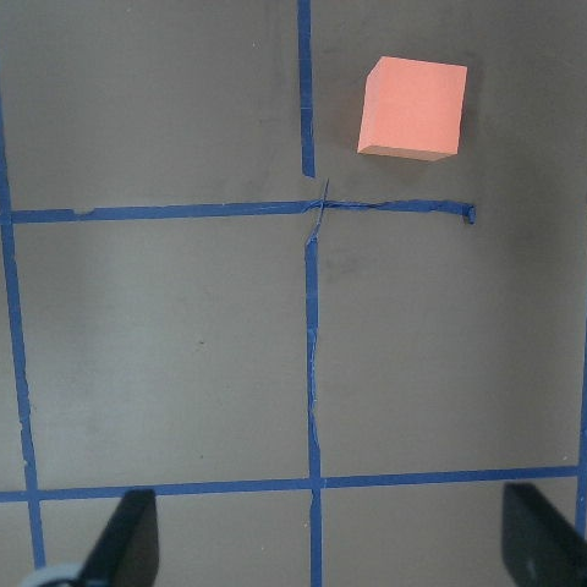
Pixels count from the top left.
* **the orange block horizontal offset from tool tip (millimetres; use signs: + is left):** -74
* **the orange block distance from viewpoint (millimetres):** 389
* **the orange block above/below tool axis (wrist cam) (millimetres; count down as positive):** -164
